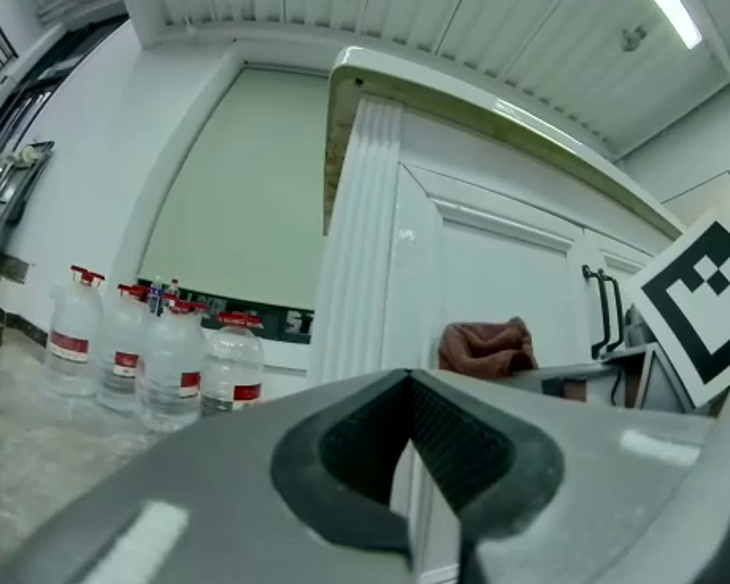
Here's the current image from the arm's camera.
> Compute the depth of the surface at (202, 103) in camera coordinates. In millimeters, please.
1321
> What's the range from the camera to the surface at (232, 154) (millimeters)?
1429
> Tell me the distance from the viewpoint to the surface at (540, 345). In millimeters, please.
216
